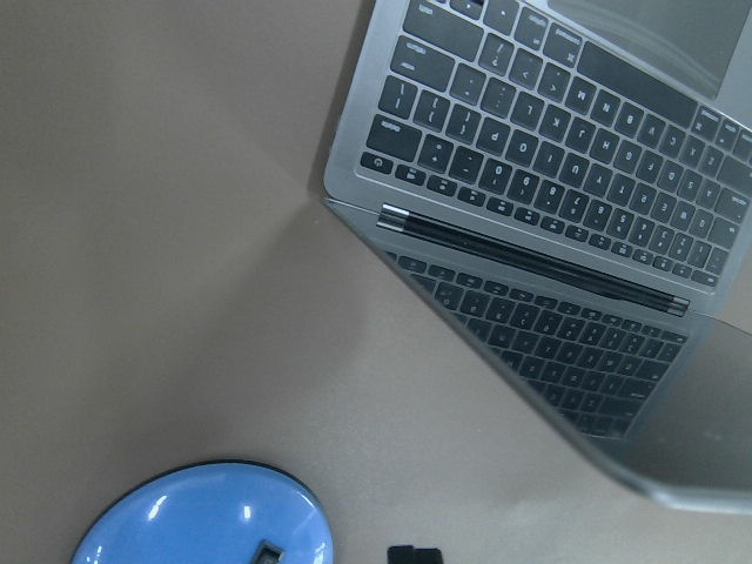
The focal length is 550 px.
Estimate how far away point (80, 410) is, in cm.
25.7
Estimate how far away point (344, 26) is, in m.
0.252
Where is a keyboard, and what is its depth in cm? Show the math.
Location: (508, 118)
Edge pixels: (534, 230), (599, 48)
Apparent span = √((599 − 534)² + (230 − 48)²) = 193 px
Physical span ≈ 10.3 cm
Depth = focal length × physical span ÷ apparent span = 550 × 10.3 ÷ 193 = 29.4 cm
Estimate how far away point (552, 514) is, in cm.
39.3
